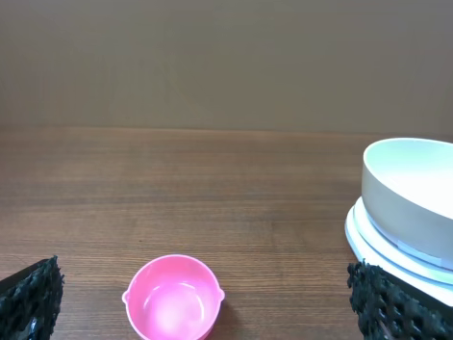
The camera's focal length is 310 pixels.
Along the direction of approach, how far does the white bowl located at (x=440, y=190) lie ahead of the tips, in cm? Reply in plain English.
23.9 cm from the fingertips.
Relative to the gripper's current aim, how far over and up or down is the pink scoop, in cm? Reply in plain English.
Slide 3.5 cm to the left and 15.2 cm down.
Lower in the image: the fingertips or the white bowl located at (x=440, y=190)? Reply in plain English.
In the image, the fingertips appear lower than the white bowl located at (x=440, y=190).
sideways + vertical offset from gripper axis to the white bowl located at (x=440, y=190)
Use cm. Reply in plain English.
In the end effector's frame, pointing the fingers straight at the white bowl located at (x=440, y=190) calls for a shift of 26.3 cm to the right and 10.9 cm down.
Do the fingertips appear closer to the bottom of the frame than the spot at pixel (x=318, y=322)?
No.
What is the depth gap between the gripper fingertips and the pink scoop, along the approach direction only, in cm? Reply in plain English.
Estimated 12.8 cm.
